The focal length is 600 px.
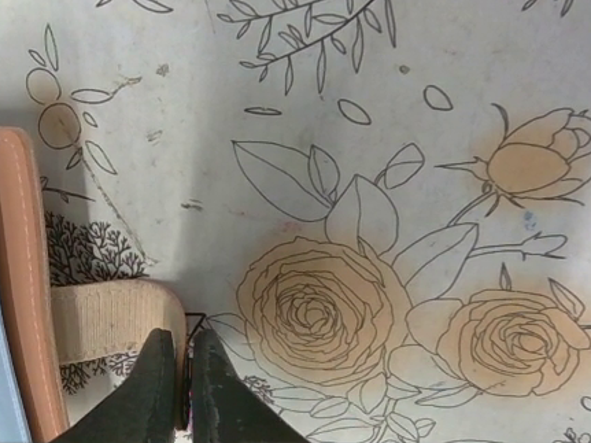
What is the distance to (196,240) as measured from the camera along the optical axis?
0.468ft

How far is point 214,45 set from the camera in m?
0.126

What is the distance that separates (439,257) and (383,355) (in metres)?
0.028

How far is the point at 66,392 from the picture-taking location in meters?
0.172

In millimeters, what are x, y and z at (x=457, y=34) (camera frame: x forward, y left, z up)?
(116, -28, 33)

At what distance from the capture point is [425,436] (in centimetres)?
14.6

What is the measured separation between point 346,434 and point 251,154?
0.075 metres

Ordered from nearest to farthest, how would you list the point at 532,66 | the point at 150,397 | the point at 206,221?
the point at 150,397
the point at 532,66
the point at 206,221

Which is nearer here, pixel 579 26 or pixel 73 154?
pixel 579 26

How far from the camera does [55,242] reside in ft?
0.502

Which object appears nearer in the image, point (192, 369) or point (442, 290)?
point (192, 369)

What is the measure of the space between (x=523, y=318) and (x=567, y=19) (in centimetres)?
5.7

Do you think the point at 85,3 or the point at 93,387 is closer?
the point at 85,3

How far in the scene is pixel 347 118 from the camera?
0.125 m

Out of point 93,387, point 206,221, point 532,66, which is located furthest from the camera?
point 93,387

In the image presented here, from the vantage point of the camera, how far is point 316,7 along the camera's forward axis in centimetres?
12.0

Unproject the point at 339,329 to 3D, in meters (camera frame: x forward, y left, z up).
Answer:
(0.142, -0.010, -0.026)

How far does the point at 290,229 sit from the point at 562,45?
0.061 metres

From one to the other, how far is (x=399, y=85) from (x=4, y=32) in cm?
9.2

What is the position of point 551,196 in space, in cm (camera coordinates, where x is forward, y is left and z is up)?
(12.2, -4.7, 0.4)

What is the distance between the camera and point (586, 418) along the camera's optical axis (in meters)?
0.135

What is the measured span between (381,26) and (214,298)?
7.2 centimetres

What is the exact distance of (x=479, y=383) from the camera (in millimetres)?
138
